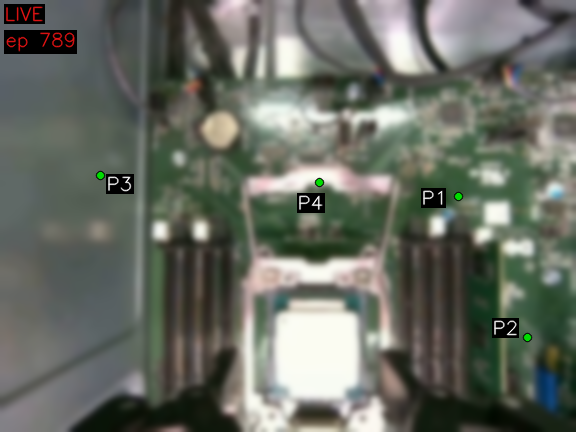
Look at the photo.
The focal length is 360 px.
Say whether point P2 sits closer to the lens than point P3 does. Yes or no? No
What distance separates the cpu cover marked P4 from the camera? 18.7 centimetres
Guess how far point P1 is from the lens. 18.6 centimetres
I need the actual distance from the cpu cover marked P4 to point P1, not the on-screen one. 7.4 centimetres
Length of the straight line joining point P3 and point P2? 22.1 centimetres
